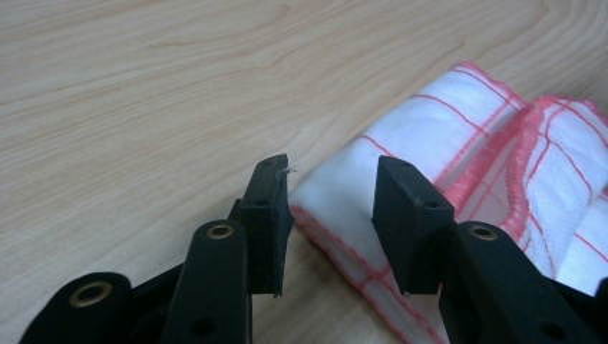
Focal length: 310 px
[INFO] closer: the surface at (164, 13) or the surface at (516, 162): the surface at (516, 162)
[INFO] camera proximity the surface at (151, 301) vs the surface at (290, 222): the surface at (151, 301)
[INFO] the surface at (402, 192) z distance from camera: 3.2 inches
